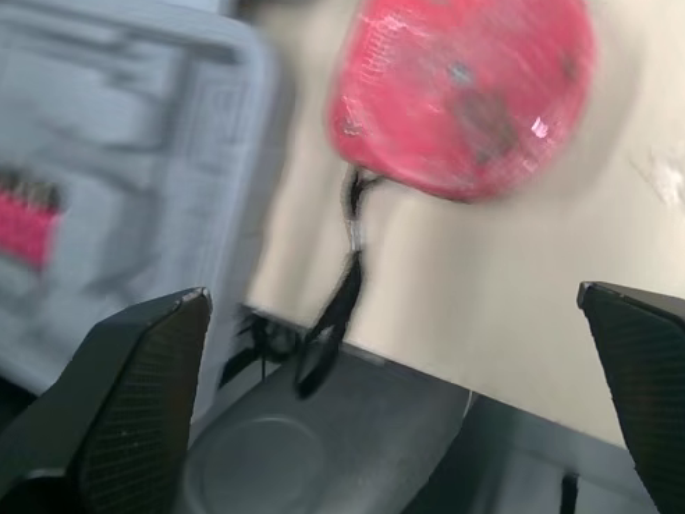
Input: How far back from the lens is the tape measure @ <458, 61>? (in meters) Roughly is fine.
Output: 0.13
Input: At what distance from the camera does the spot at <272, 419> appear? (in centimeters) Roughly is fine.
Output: 26
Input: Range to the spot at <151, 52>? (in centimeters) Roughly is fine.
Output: 15
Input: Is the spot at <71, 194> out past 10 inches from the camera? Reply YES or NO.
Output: NO.
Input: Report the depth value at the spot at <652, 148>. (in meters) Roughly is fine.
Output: 0.12
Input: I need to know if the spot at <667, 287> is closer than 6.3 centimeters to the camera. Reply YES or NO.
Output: NO.
